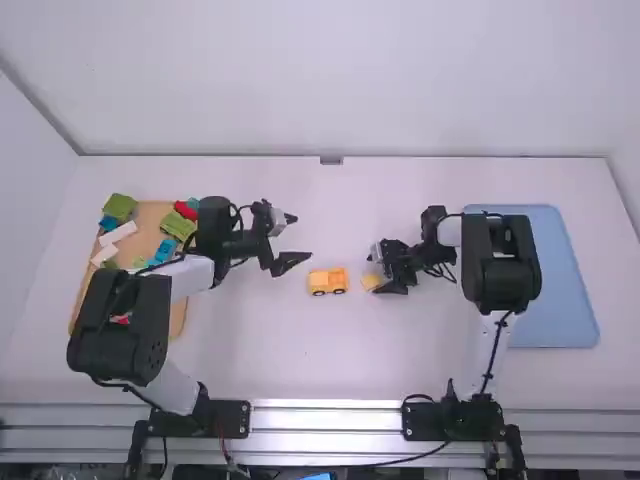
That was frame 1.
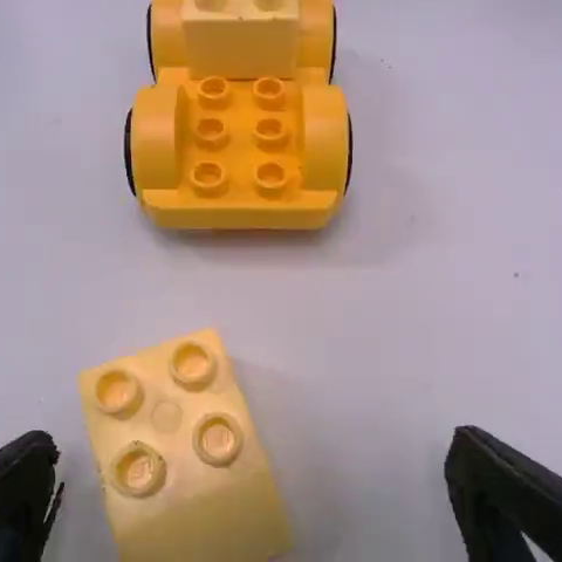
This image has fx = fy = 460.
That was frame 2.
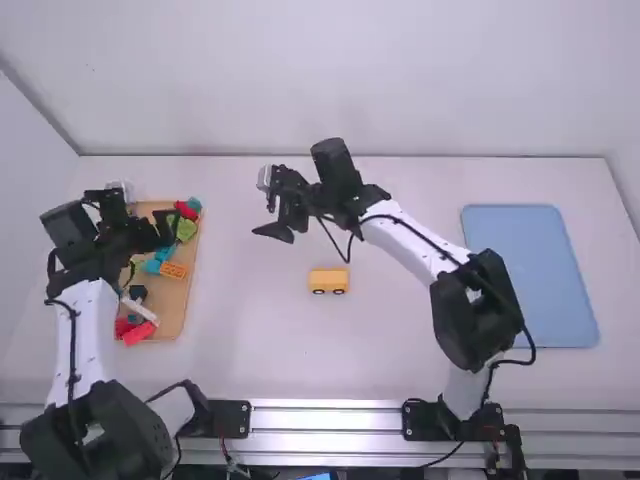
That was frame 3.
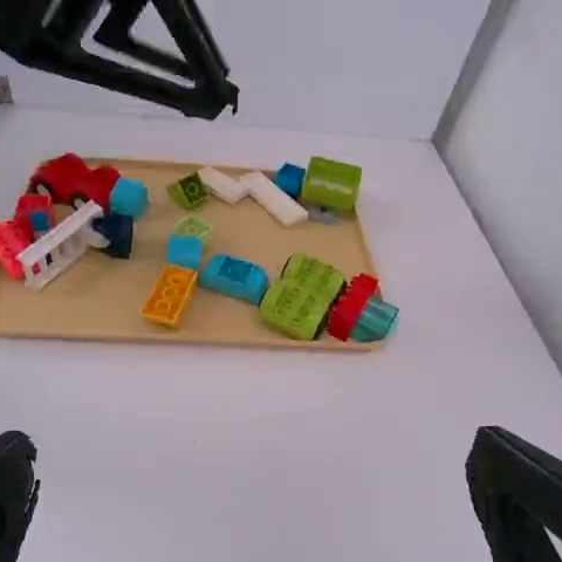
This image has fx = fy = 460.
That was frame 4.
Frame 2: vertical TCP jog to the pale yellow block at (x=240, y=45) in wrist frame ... Up 0.078 m
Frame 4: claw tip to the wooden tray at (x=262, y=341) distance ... 0.318 m
